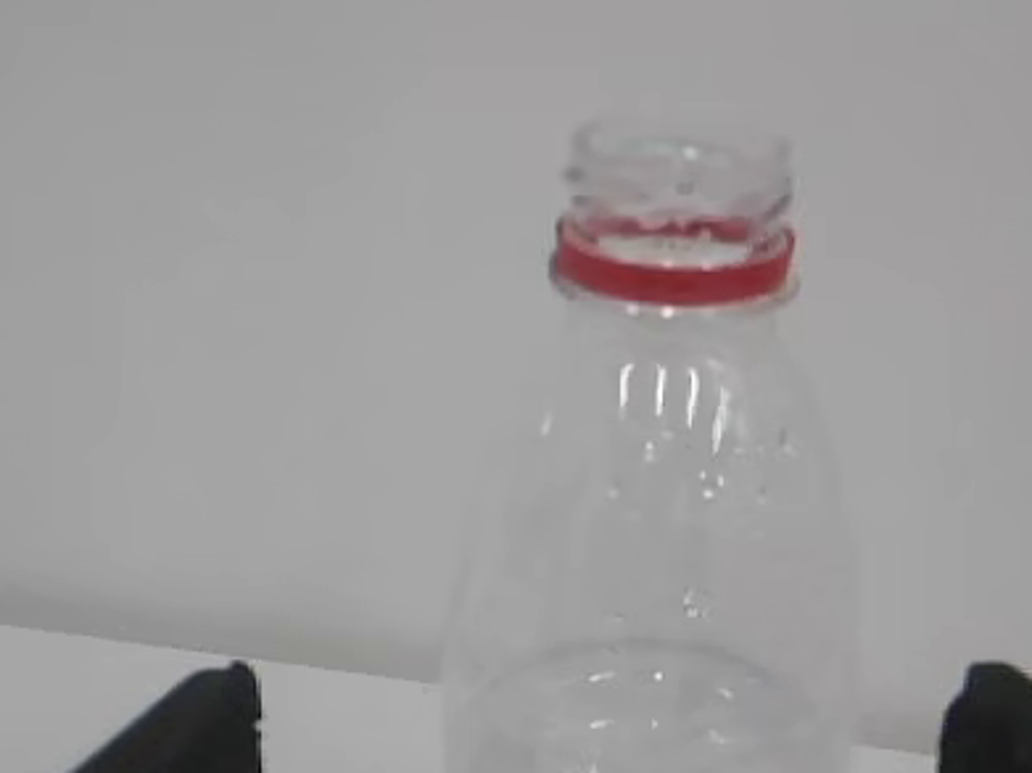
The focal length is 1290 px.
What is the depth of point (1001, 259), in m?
0.353
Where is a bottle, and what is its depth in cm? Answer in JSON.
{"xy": [655, 629], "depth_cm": 19.0}
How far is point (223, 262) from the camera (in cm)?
39.8
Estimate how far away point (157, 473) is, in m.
0.440
